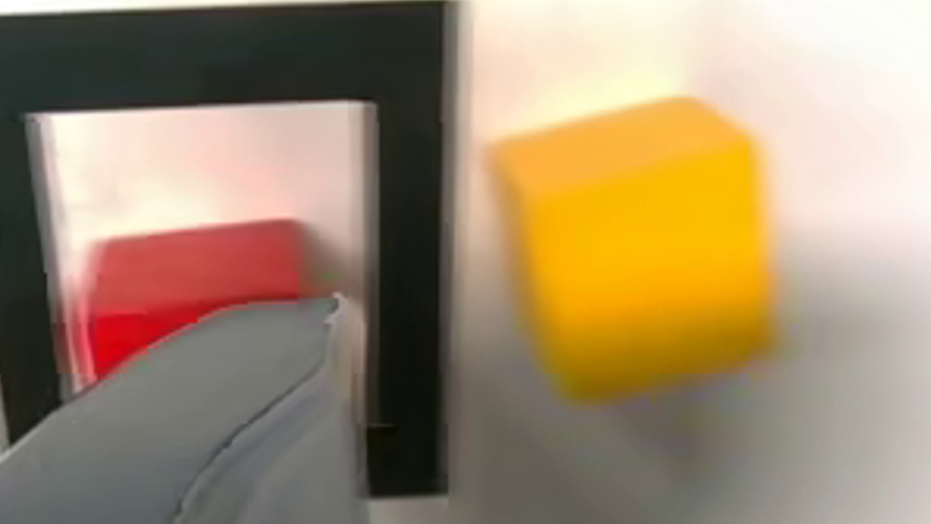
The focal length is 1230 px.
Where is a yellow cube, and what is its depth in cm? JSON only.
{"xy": [631, 243], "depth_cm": 20.8}
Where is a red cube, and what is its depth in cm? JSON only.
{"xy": [177, 293], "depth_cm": 21.5}
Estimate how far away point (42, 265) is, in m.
0.24
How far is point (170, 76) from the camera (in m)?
0.23
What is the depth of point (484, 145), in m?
0.24
